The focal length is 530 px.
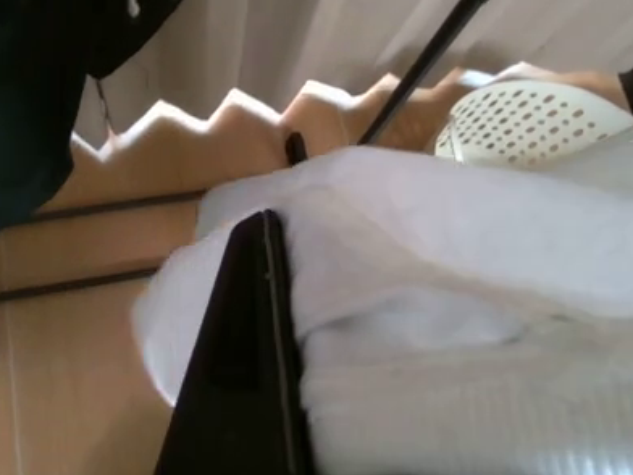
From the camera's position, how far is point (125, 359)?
3.504ft

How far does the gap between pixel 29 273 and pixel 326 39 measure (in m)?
0.81

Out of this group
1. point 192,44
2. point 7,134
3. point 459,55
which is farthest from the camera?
point 459,55

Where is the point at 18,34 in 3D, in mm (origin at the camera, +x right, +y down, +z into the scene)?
(-203, -139, 339)

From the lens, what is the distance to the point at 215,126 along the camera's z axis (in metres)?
1.28

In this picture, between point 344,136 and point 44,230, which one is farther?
point 344,136

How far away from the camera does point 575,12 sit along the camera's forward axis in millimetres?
1270

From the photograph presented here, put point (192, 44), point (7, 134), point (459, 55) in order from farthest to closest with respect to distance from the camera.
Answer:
point (459, 55) → point (192, 44) → point (7, 134)

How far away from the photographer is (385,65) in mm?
1279

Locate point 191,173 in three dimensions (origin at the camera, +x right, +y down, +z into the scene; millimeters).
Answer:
(-298, -152, 1231)

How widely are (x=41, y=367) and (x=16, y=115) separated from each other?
2.585 feet

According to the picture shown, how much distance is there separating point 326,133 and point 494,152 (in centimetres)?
41.1

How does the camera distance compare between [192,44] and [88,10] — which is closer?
[88,10]

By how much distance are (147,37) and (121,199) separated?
2.121 ft

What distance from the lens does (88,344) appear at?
1.06 meters

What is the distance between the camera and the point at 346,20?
1.12 m

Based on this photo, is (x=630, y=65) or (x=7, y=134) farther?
(x=630, y=65)

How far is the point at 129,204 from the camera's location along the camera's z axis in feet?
3.80

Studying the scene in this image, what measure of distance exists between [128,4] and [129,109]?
0.70m

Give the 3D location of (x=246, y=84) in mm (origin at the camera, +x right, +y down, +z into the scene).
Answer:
(-169, -360, 1246)

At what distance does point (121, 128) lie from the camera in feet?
3.85

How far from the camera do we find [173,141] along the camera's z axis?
1.25 meters

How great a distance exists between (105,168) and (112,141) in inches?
2.58
